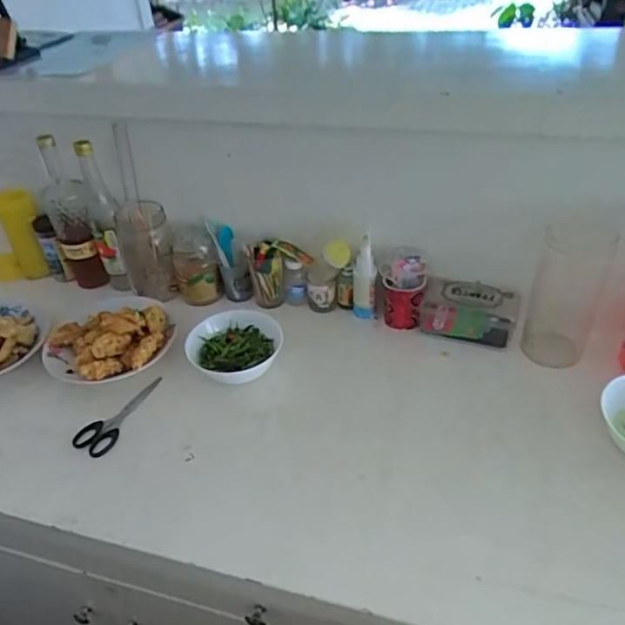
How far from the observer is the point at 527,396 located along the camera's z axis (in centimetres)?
78.5

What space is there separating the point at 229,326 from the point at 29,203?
1.494 ft

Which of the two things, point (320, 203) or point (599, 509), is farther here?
point (320, 203)

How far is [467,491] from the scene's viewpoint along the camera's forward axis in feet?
2.186

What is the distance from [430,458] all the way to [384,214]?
592 mm

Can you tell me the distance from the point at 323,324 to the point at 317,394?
7.70 inches

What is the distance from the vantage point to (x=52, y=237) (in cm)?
103.2

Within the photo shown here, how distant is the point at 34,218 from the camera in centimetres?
103.6

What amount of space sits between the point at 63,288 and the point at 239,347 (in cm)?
46.5

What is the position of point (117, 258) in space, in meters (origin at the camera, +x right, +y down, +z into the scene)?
(-0.359, -0.099, 1.020)

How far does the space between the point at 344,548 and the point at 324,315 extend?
1.492 ft

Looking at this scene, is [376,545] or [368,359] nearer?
[376,545]

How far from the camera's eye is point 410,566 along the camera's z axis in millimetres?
606

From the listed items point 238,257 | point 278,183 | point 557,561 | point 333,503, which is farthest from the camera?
point 278,183

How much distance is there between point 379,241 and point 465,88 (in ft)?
1.118

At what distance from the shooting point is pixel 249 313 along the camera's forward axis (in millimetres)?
900

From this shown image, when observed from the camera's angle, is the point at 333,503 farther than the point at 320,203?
No

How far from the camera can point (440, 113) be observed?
100.5 centimetres

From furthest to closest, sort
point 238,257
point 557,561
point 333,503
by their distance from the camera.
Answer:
point 238,257, point 333,503, point 557,561

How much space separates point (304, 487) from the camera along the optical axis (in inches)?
27.12

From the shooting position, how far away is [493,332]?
887 millimetres

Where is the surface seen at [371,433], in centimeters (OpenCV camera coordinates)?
(7.9, 16.2, 74.2)

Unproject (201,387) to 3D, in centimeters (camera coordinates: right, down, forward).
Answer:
(-17.2, 11.7, 85.7)
